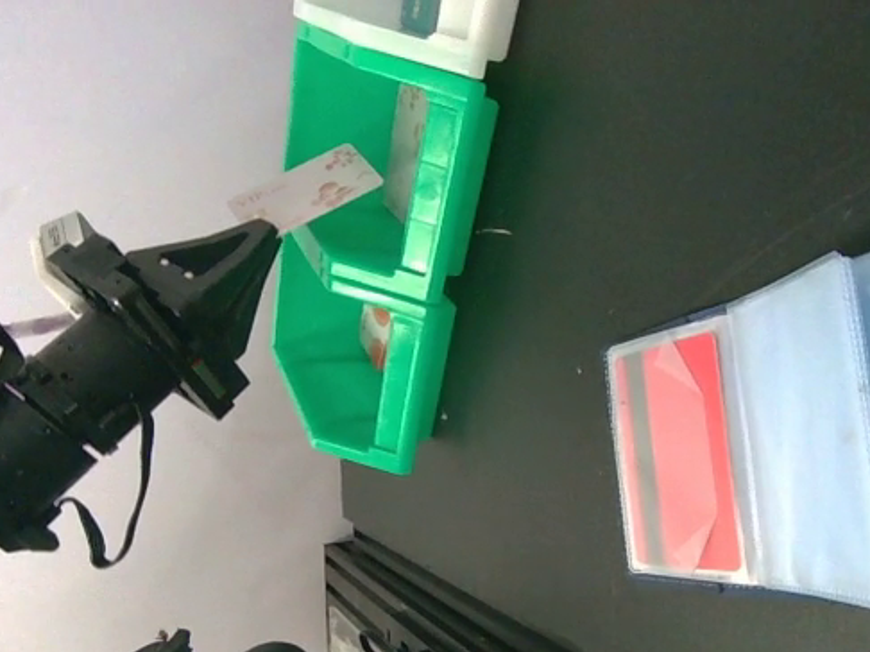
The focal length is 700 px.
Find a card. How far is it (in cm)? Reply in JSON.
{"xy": [307, 192], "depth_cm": 41.8}
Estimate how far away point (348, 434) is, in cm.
46.8
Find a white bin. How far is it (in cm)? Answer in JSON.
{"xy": [444, 34], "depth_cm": 33.9}
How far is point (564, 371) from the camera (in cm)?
34.5
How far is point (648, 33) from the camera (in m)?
0.279
